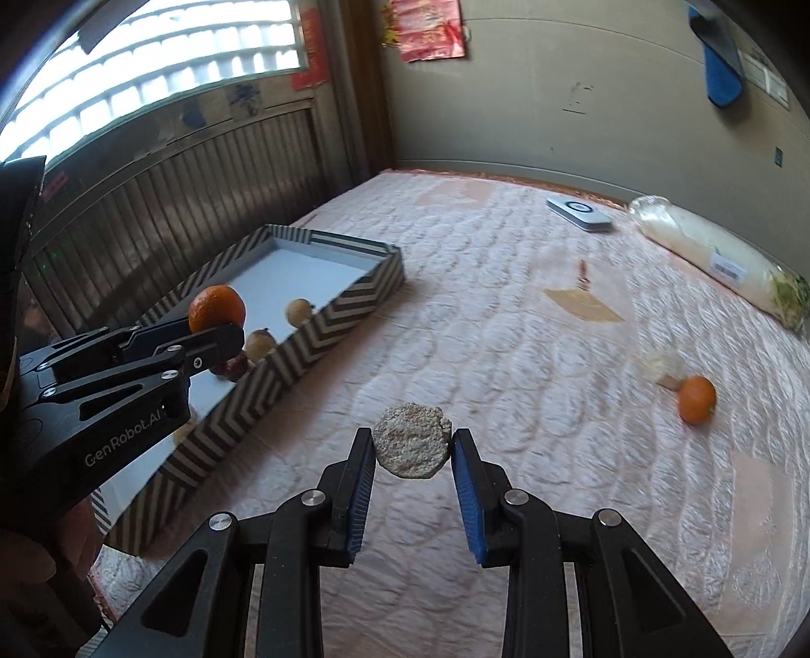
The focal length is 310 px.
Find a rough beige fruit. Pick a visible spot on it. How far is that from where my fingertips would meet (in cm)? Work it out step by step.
Where the fingertips would meet: at (409, 445), depth ≈ 12.9 cm
Rough beige fruit: at (413, 441), depth ≈ 11.2 cm
Forward = object depth - fingertip depth = 11.2 - 12.9 = -1.7 cm
Right of the fingertips ≈ 0.1 cm
Down from the fingertips ≈ -0.7 cm
Total distance = √(forward² + right² + down²) = √((-1.7)² + 0.1² + (-0.7)²) = 1.8 cm
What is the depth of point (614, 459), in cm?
14.7
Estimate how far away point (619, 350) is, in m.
0.201
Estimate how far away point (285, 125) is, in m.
0.460
